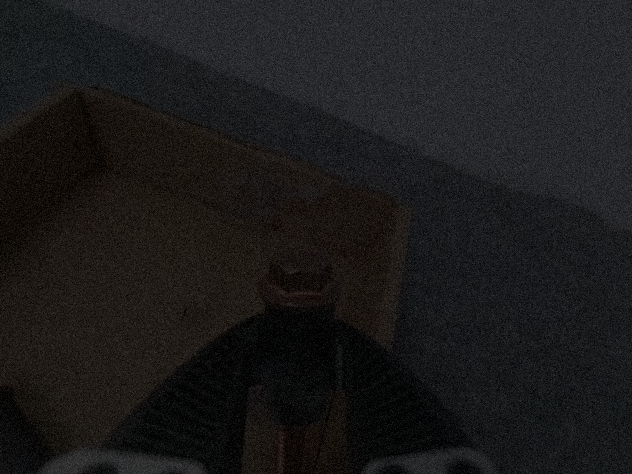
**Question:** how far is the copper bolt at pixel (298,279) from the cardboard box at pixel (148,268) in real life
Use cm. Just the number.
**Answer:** 12.1

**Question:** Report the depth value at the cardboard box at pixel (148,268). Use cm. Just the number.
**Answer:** 21.0

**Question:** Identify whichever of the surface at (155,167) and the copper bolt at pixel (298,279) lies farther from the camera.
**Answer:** surface at (155,167)

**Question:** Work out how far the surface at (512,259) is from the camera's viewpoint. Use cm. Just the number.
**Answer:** 26.8

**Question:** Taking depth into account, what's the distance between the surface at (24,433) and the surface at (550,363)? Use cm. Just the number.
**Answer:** 22.3

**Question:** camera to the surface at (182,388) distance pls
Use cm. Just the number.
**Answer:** 9.4

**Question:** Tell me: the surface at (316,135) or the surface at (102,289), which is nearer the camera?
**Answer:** surface at (102,289)

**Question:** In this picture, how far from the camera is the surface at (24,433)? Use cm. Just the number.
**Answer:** 14.1

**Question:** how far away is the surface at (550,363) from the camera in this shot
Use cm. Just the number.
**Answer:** 22.2

